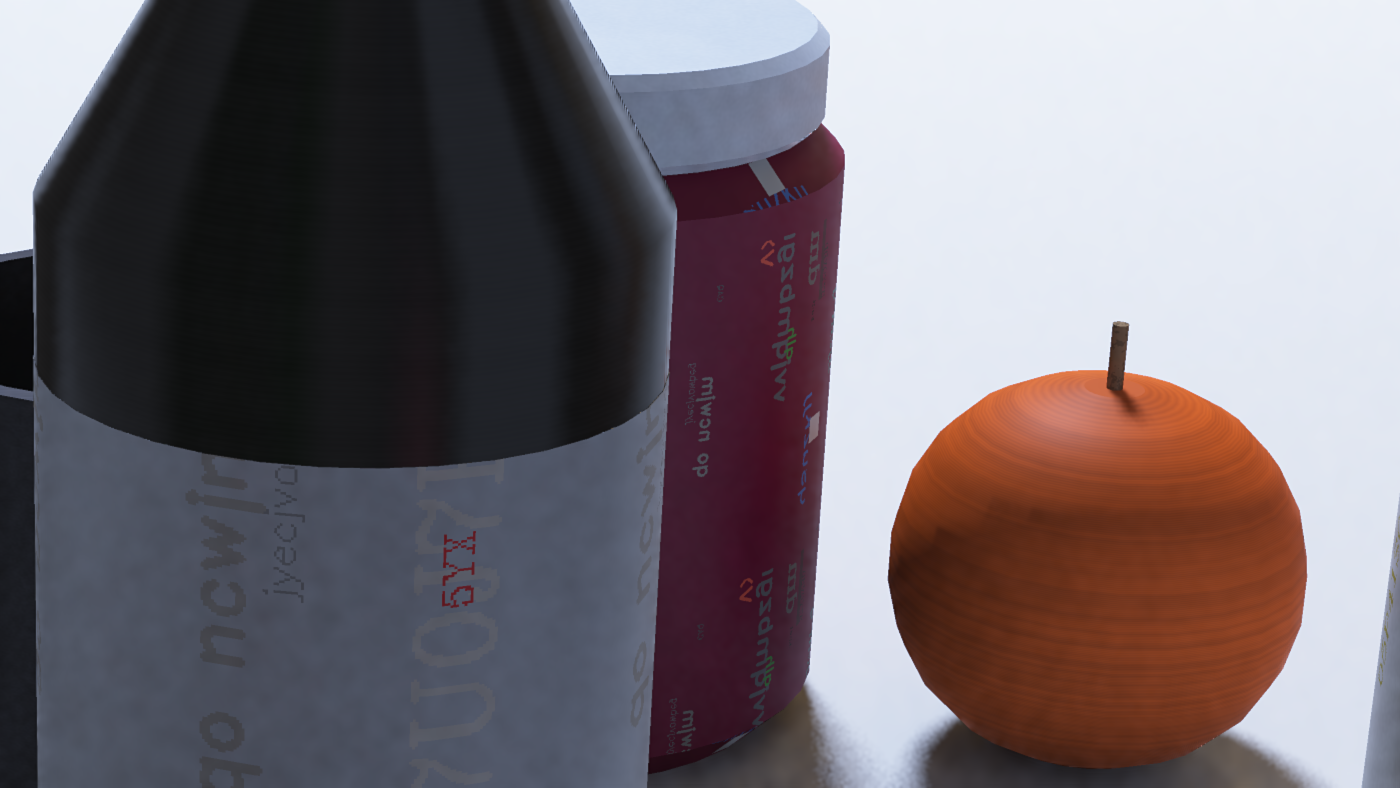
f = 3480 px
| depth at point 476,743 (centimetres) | 35 |
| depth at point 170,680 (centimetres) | 35 |
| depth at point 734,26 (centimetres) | 51 |
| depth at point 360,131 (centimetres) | 34 |
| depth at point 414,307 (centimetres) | 33 |
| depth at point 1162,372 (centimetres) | 71 |
